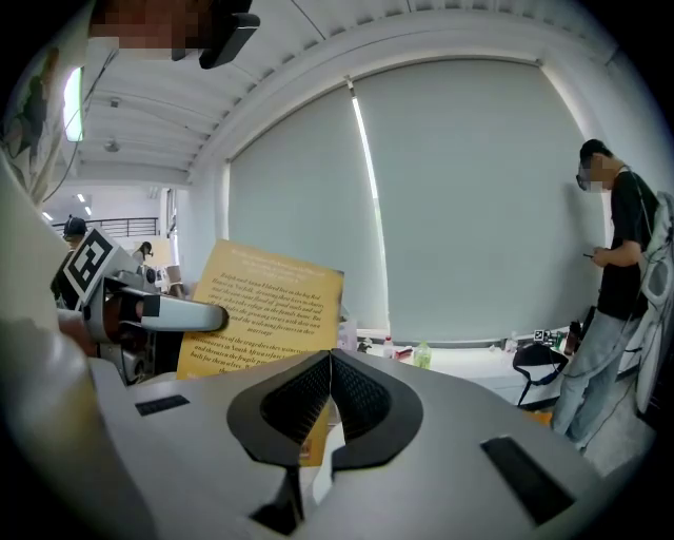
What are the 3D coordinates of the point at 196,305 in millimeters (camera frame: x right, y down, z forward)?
(-122, 30, 110)

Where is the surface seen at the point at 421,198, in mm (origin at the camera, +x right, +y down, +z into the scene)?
(536, -460, 893)

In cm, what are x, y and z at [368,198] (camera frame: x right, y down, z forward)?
(21.4, -50.7, 104.9)

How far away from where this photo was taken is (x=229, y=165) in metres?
1.579

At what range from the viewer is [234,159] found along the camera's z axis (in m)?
1.646

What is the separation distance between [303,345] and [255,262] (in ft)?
0.310

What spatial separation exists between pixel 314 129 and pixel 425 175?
1079mm

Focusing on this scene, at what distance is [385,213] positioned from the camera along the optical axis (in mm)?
1007

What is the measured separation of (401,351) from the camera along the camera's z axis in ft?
2.975

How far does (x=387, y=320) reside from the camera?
42.33 inches

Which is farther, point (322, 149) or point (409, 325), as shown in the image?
point (322, 149)

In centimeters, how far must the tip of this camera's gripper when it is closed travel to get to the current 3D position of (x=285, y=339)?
5.0

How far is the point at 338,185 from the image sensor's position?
1.129 meters

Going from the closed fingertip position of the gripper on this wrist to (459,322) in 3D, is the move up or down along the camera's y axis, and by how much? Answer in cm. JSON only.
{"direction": "down", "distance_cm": 27.4}

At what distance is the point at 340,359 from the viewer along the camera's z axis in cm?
9.4

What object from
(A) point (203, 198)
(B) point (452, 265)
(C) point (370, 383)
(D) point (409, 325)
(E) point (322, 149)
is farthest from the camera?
(A) point (203, 198)

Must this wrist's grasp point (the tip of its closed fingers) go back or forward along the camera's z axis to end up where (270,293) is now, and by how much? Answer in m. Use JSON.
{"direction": "forward", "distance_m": 0.038}

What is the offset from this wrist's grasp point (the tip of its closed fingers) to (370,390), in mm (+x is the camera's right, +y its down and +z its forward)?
(24, 9, -37)

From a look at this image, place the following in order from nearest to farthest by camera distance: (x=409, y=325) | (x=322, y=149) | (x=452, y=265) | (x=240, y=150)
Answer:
(x=452, y=265) → (x=409, y=325) → (x=322, y=149) → (x=240, y=150)

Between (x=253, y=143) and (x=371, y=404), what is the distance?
7.822 feet

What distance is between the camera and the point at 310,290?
15.3 centimetres

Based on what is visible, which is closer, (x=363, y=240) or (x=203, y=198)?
(x=363, y=240)

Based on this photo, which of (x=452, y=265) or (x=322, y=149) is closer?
(x=452, y=265)

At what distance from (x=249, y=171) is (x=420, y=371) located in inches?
86.72

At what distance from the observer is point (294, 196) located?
1306mm

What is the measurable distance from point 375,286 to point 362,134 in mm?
1167

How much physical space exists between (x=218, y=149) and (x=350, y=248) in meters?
2.165
